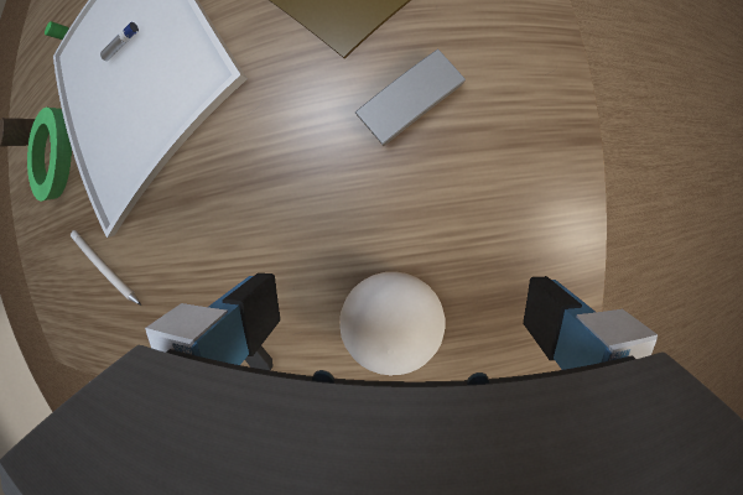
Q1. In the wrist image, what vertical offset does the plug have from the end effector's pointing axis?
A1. down by 3.7 inches

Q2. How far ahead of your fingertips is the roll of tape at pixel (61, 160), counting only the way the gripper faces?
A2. 2.9 inches

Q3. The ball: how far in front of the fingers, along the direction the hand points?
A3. 1.1 inches

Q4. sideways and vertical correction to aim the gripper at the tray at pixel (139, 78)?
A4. left by 9.5 inches, up by 6.1 inches

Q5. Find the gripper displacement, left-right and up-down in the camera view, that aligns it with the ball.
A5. left by 0.2 inches, down by 1.0 inches

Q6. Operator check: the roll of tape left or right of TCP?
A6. left

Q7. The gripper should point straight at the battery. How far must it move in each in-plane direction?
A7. left by 10.7 inches, up by 7.9 inches

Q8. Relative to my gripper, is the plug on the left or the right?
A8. left

